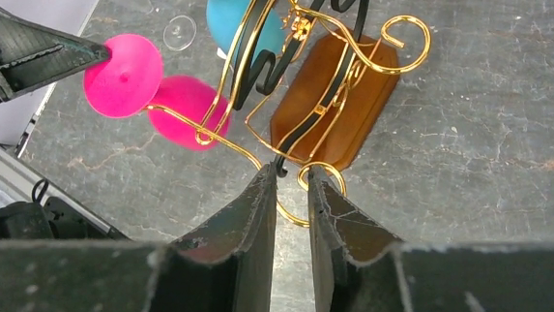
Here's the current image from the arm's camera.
Query: What is the separation between the fingertips and the pink cup at pixel <183, 93>?
Result: 272 millimeters
